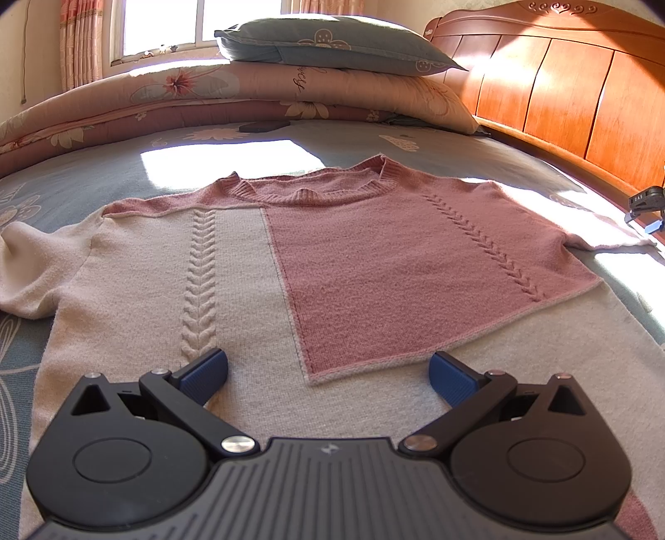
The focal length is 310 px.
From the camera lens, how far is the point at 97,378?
0.246 feet

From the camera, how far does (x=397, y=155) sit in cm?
49.2

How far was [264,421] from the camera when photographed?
12.0cm

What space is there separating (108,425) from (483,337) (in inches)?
7.11

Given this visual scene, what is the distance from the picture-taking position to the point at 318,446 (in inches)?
2.34

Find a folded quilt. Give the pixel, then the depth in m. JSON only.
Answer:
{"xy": [208, 100], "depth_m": 0.686}

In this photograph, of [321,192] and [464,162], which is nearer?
[321,192]

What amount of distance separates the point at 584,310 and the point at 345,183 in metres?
0.281

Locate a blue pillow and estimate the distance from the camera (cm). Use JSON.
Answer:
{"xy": [332, 46], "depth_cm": 65.3}

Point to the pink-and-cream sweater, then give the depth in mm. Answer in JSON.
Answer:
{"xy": [324, 265], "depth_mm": 215}

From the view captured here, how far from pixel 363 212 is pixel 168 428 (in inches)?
10.00

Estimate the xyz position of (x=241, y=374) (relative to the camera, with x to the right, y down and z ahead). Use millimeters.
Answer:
(-42, 45, 138)

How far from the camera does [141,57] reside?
5.111 ft

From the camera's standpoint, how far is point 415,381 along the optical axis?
0.140m

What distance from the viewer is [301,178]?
35.7cm

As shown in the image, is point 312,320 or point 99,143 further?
point 99,143

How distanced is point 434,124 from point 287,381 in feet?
3.131

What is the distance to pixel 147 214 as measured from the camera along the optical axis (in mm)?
264

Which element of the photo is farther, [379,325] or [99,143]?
[99,143]

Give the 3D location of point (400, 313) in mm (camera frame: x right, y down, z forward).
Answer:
(42, 20, 177)
